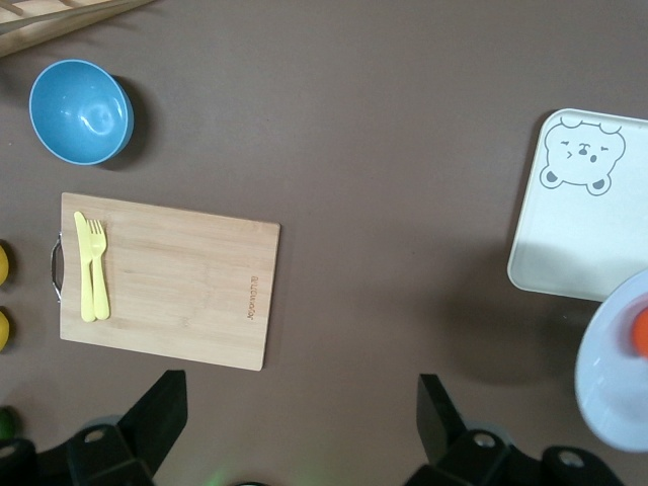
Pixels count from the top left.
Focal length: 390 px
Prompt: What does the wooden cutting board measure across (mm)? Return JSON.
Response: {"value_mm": 324}

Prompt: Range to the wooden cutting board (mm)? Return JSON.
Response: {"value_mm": 598}

